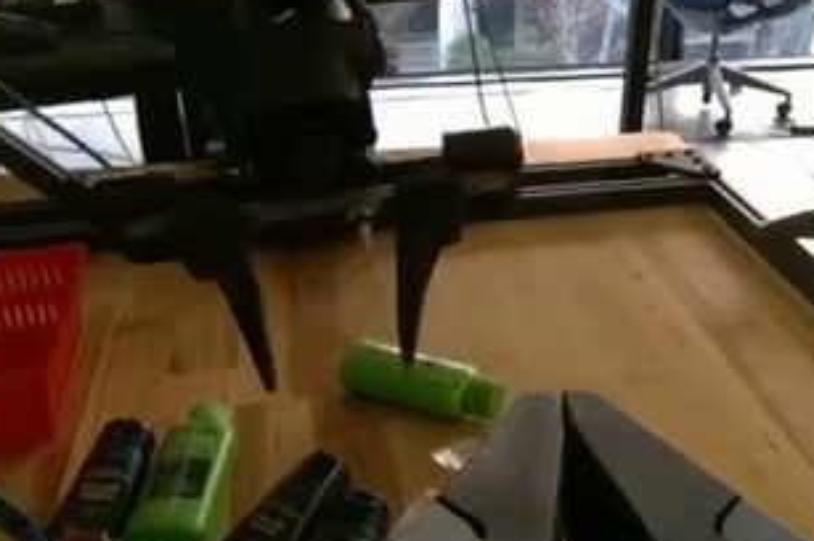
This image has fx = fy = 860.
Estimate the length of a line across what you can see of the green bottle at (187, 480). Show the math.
Actual size ~ 4.1 cm
Endpoints: (154, 467), (227, 496)
Apparent size = sqrt((227 - 154)**2 + (496 - 467)**2) = 79 px
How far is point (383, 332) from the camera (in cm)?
58.4
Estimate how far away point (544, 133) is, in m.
3.194
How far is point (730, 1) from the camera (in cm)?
331.7
